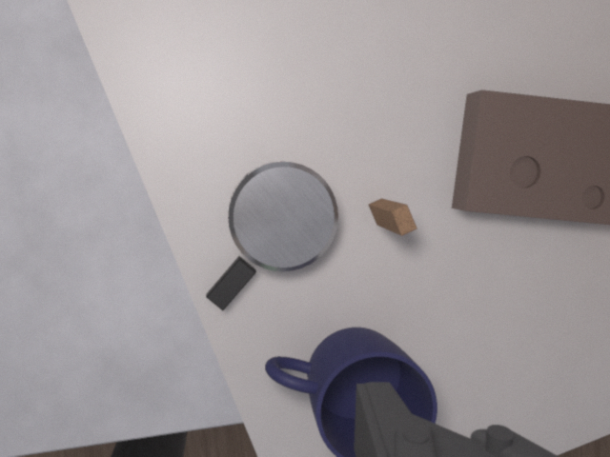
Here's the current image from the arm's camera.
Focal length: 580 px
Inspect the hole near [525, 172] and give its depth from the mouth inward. 0.2 inches
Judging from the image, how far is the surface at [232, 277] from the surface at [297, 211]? 3.0 inches
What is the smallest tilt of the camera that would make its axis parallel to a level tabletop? 80°
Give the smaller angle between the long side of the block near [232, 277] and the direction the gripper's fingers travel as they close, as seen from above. 48°
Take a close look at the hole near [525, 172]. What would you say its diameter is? 1.0 inches
